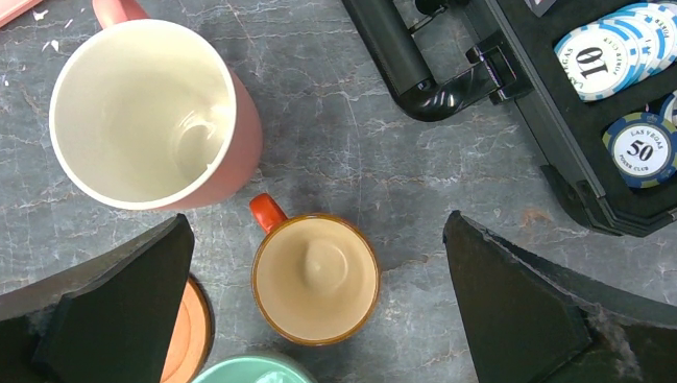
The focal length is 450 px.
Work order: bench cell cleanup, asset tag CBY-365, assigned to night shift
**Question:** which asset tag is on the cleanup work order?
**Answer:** The asset tag on the work order is CBY-365.

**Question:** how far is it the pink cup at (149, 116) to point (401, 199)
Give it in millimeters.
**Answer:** 155mm

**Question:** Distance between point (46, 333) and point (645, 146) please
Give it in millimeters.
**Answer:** 269mm

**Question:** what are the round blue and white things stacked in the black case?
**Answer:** poker chips

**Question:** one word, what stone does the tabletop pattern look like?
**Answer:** Marble

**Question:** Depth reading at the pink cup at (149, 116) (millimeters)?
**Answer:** 244mm

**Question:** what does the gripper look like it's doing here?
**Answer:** It looks like it's lining up over the small cup with the orange handle, probably to grab it.

